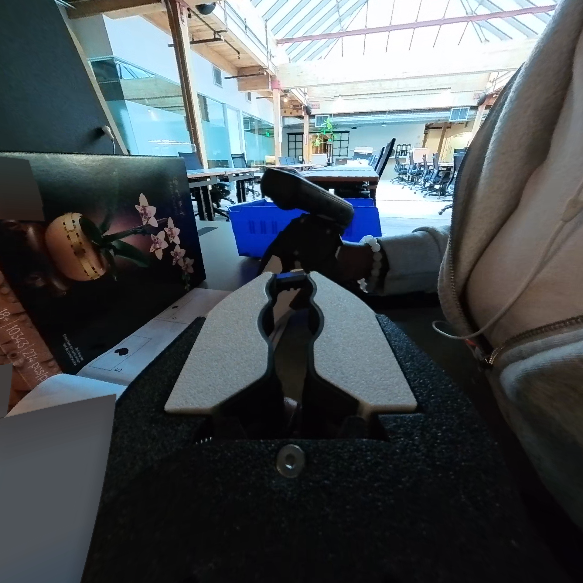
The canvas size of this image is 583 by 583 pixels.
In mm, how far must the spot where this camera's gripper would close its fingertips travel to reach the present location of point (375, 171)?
2426

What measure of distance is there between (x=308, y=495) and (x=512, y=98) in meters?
0.275

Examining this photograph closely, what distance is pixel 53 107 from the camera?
0.991 feet

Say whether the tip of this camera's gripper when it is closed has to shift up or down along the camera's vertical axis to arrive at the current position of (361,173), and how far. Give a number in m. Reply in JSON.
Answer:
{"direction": "up", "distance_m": 0.954}

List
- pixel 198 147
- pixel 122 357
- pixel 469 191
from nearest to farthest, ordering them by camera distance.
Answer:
pixel 469 191 < pixel 122 357 < pixel 198 147

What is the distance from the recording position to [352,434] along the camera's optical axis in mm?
57

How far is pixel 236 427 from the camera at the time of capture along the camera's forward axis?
59mm

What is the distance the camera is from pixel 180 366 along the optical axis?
0.248 ft

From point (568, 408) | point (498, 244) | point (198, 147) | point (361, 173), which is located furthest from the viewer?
point (198, 147)

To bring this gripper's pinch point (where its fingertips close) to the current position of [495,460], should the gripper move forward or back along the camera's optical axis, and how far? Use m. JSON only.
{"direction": "back", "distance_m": 0.091}

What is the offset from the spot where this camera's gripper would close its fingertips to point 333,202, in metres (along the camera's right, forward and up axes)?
(0.043, 0.105, 0.082)

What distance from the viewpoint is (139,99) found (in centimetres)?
410.2

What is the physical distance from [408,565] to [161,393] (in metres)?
0.063

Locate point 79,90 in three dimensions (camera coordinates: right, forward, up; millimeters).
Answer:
(-287, 331, 272)

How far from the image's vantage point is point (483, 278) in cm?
19.3

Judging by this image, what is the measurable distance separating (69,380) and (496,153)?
39.7cm

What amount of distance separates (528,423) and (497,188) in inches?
6.44

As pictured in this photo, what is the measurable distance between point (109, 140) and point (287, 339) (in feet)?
1.299

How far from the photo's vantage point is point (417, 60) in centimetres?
480.3

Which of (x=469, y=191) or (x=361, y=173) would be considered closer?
(x=469, y=191)

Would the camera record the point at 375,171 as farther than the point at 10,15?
Yes

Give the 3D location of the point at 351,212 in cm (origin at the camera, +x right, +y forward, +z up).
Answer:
(6.8, 27.7, 9.0)

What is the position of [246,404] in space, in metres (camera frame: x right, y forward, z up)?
(-0.012, 0.068, -0.031)

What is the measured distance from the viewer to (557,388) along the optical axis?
0.391 ft

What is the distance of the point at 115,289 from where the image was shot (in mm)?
266

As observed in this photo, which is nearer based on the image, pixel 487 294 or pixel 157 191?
pixel 487 294

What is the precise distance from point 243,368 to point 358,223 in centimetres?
39.5
